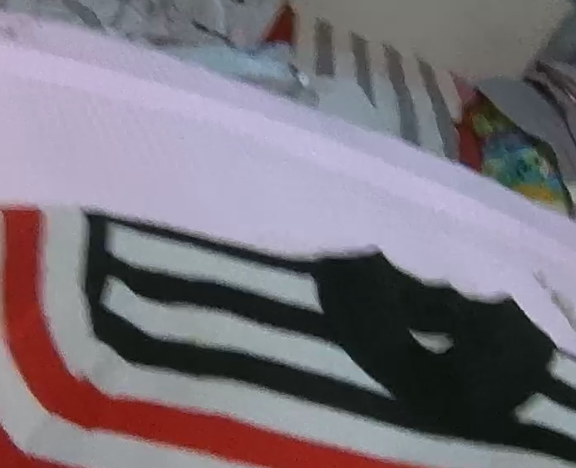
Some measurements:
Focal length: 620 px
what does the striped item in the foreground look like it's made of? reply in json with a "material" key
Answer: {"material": "fabric"}
At what distance from the camera does the black collar located at (434, 334) appear, in centimetres?
Answer: 32.4 cm.
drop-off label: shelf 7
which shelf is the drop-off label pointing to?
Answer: shelf 7
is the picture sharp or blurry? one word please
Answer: blurry
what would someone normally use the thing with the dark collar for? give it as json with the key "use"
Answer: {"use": "wearing as clothing"}
What depth does the camera see the spot located at (67, 111) at, in centimetres?
Answer: 37.9 cm.
